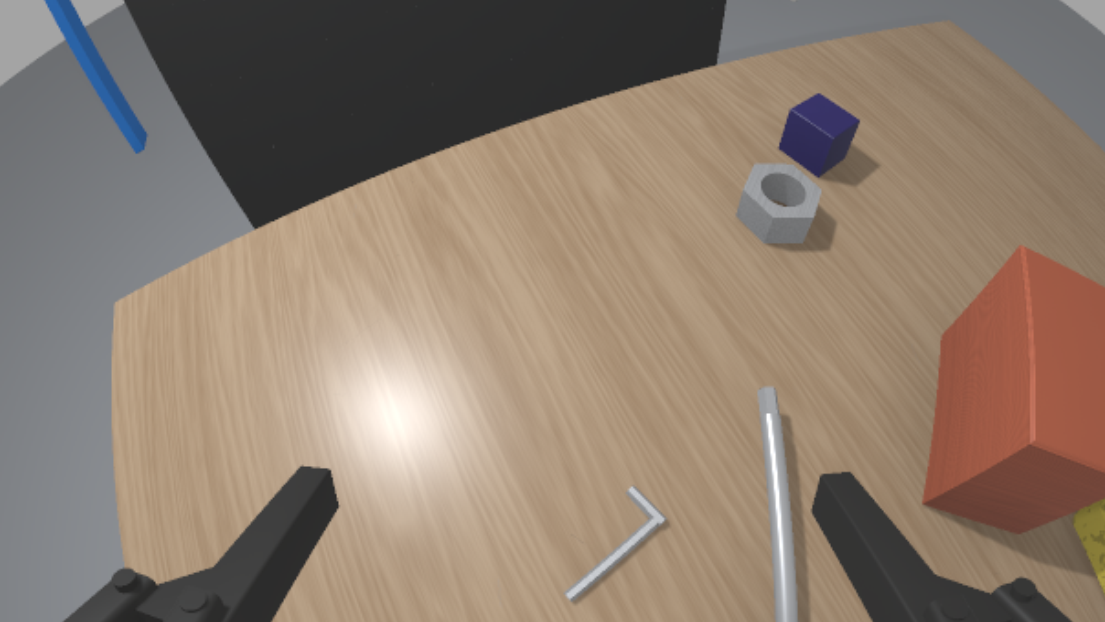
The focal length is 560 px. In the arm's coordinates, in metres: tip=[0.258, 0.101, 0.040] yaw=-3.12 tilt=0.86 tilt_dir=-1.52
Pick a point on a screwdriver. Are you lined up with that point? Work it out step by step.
Screwdriver: pixel (780, 514)
Where the gripper would land if it went straight down: (581, 551)
Gap right in the picture ≈ 0.060 m
Gap up in the picture ≈ 0.006 m
Picture right, in the arm's axes = (cos(yaw), sin(yaw)) = (cos(-3.12), sin(-3.12)) = (-1.000, -0.022)
Picture up, in the arm's axes = (-sin(yaw), cos(yaw)) = (0.022, -1.000)
Move = gap right × picture right + gap up × picture up = 0.060 × (-1.000, -0.022) + 0.006 × (0.022, -1.000) = (-0.060, -0.007) m
Goal = tip + move = (0.258, 0.101) + (-0.060, -0.007) = (0.198, 0.094) m
Length of the move = √((-0.060)² + (-0.007)²) = 0.060 m
Lined up (within 0.02 m)? 0.060 ≥ 0.02, so no
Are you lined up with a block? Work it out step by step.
Block: pixel (1030, 399)
Where the gripper would land if it went straight down: (581, 551)
Gap right in the picture ≈ 0.126 m
Gap up in the picture ≈ 0.018 m
Picture right, in the arm's axes = (cos(yaw), sin(yaw)) = (cos(-3.12), sin(-3.12)) = (-1.000, -0.022)
Picture up, in the arm's axes = (-sin(yaw), cos(yaw)) = (0.022, -1.000)
Move = gap right × picture right + gap up × picture up = 0.126 × (-1.000, -0.022) + 0.018 × (0.022, -1.000) = (-0.126, -0.021) m
Goal = tip + move = (0.258, 0.101) + (-0.126, -0.021) = (0.132, 0.080) m
Length of the move = √((-0.126)² + (-0.021)²) = 0.128 m
Lined up (within 0.02 m)? 0.128 ≥ 0.02, so no
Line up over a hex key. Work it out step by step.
Hex key: pixel (624, 546)
Where the gripper would land if it went straight down: (581, 551)
Gap right in the picture ≈ 0.013 m
Gap up in the picture ≈ 0.001 m
Picture right, in the arm's axes = (cos(yaw), sin(yaw)) = (cos(-3.12), sin(-3.12)) = (-1.000, -0.022)
Picture up, in the arm's axes = (-sin(yaw), cos(yaw)) = (0.022, -1.000)
Move = gap right × picture right + gap up × picture up = 0.013 × (-1.000, -0.022) + 0.001 × (0.022, -1.000) = (-0.013, -0.001) m
Goal = tip + move = (0.258, 0.101) + (-0.013, -0.001) = (0.245, 0.100) m
Length of the move = √((-0.013)² + (-0.001)²) = 0.013 m
Lined up to begin with (within 0.02 m)? 0.013 < 0.02, so yes
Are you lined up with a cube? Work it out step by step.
Cube: pixel (818, 134)
Where the gripper would land if it went straight down: (581, 551)
Gap right in the picture ≈ 0.110 m
Gap up in the picture ≈ 0.171 m
Picture right, in the arm's axes = (cos(yaw), sin(yaw)) = (cos(-3.12), sin(-3.12)) = (-1.000, -0.022)
Picture up, in the arm's axes = (-sin(yaw), cos(yaw)) = (0.022, -1.000)
Move = gap right × picture right + gap up × picture up = 0.110 × (-1.000, -0.022) + 0.171 × (0.022, -1.000) = (-0.106, -0.173) m
Goal = tip + move = (0.258, 0.101) + (-0.106, -0.173) = (0.152, -0.072) m
Length of the move = √((-0.106)² + (-0.173)²) = 0.203 m
Lined up (within 0.02 m)? 0.203 ≥ 0.02, so no
